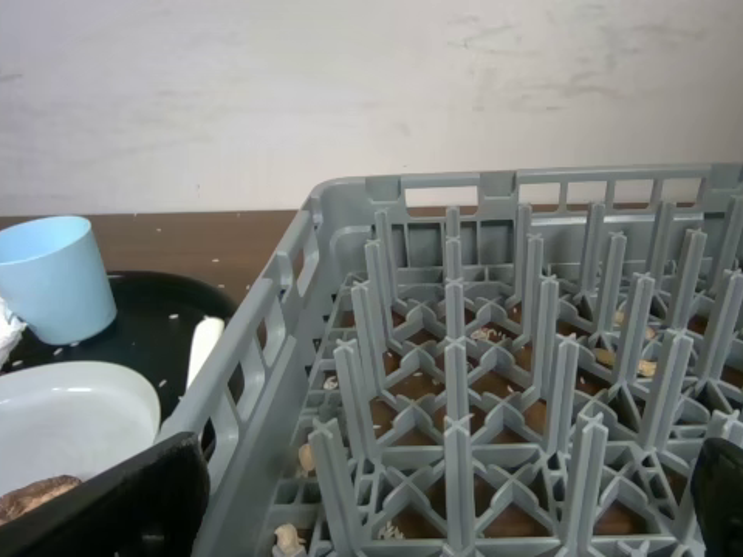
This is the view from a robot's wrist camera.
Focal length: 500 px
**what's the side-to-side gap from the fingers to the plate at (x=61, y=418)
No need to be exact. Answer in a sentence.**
My estimate is 10 in left.

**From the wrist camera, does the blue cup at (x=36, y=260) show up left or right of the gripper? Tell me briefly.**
My answer: left.

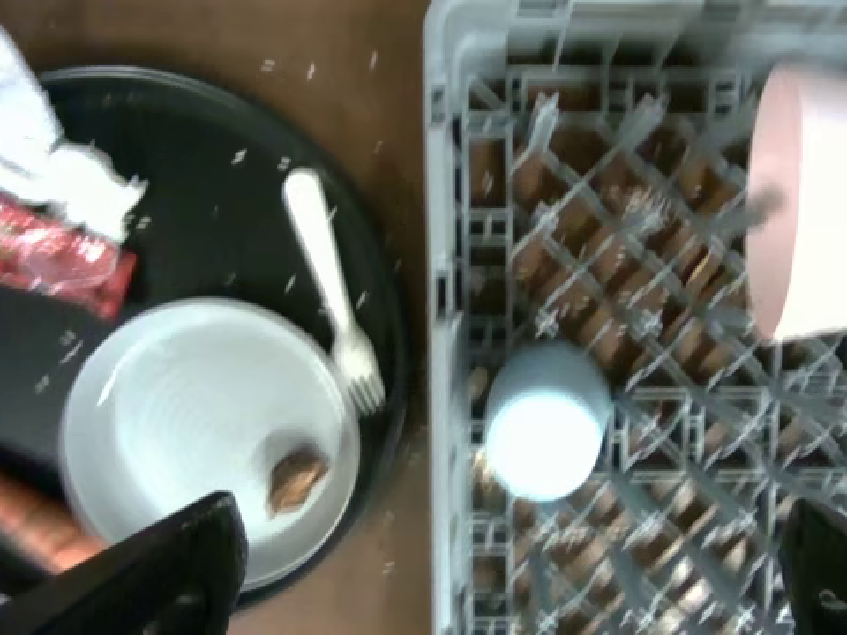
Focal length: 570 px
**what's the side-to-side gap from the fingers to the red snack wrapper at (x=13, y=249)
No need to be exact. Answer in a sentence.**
My estimate is 12 in left.

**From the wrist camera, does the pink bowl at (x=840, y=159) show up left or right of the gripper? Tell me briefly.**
My answer: right.

